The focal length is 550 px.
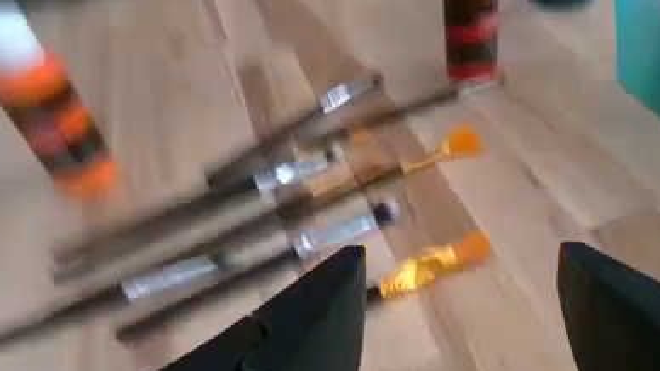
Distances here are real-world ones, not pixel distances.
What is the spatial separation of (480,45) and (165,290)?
221 mm

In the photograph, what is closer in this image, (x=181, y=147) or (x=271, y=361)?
(x=271, y=361)

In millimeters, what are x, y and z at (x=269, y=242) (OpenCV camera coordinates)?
(-28, 28, 280)

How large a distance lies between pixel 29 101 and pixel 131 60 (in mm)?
165

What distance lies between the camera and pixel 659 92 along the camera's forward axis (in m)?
0.284

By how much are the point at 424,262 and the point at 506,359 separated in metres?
0.056

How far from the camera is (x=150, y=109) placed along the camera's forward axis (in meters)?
0.394

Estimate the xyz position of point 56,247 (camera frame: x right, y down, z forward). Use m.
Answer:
(-0.137, 0.031, 0.306)

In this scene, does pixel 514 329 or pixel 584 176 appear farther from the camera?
pixel 584 176

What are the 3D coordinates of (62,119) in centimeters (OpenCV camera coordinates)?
(-13.7, -3.4, 31.0)

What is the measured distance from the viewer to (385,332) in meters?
0.228

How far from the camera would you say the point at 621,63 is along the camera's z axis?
1.019 feet

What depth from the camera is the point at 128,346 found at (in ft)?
0.822

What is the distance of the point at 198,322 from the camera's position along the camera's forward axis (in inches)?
9.94

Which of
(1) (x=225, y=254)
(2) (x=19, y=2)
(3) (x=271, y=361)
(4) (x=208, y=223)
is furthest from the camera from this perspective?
(2) (x=19, y=2)

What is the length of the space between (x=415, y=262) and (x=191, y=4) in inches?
14.88

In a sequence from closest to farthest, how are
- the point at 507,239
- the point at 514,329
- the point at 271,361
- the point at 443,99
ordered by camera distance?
the point at 271,361 < the point at 514,329 < the point at 507,239 < the point at 443,99

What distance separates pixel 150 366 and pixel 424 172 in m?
0.158

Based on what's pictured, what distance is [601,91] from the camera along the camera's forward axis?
319 mm

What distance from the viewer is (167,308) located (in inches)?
10.13

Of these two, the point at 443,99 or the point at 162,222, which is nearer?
the point at 162,222

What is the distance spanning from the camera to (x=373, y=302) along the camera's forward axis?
23.8 cm

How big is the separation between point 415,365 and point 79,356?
14.3cm
